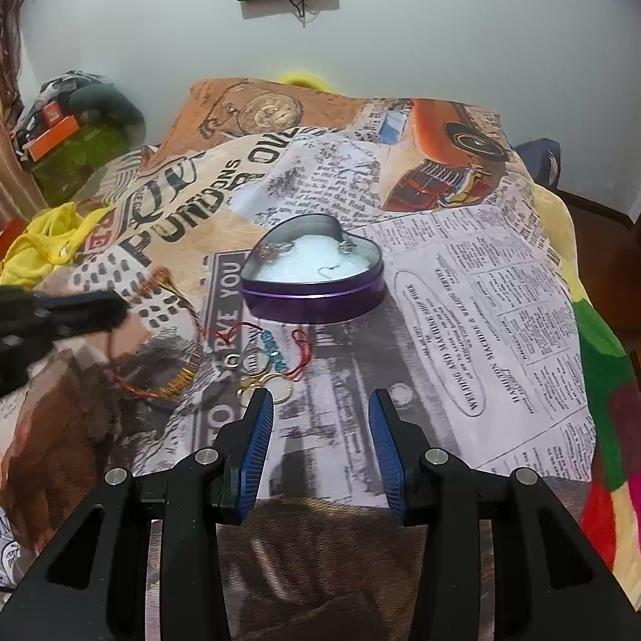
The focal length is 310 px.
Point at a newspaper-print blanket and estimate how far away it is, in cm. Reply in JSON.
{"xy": [488, 345], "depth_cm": 18.2}
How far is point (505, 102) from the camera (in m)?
0.928
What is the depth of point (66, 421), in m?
0.141
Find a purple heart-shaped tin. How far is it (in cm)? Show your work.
Location: (322, 302)
Edge pixels: (242, 268), (383, 268)
Span in pixels = 383 - 242 = 141 px
Real span ≈ 9.8 cm
Depth = focal length · real span / span in pixels = 310 · 9.8 / 141 = 21.5 cm
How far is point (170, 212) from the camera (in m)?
0.300
